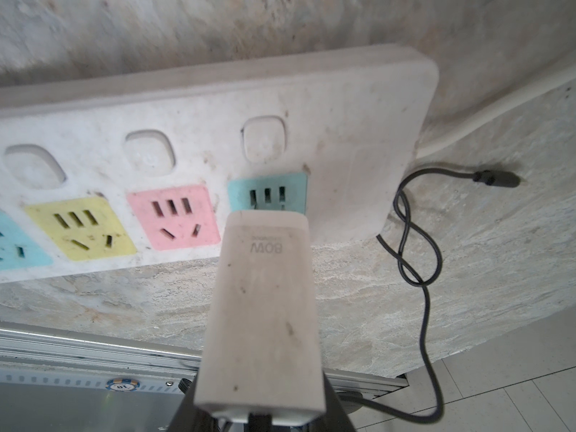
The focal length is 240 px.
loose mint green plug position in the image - no loose mint green plug in this image
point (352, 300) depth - 9.7 in
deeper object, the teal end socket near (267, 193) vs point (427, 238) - point (427, 238)
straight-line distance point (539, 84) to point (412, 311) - 8.7 in
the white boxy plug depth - 2.9 in
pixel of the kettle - not in this picture
